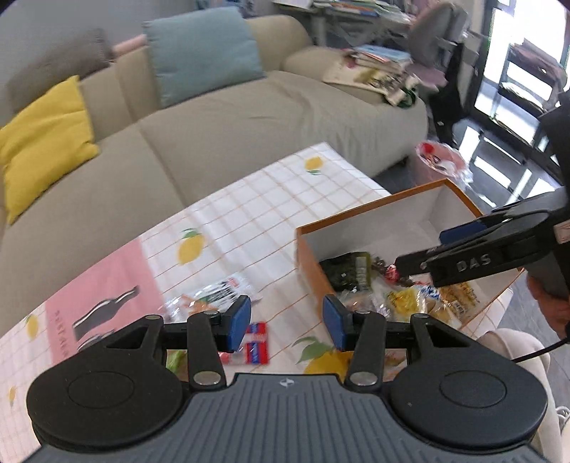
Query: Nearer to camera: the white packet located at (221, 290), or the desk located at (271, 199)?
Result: the white packet
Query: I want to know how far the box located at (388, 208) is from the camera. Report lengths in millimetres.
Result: 387 millimetres
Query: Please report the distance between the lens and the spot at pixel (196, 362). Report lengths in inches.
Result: 2.6 inches
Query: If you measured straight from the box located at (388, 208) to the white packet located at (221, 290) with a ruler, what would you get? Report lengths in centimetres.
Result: 28.1 centimetres
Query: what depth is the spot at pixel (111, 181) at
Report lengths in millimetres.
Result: 595 millimetres
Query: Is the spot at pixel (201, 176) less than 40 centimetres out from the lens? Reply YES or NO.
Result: NO
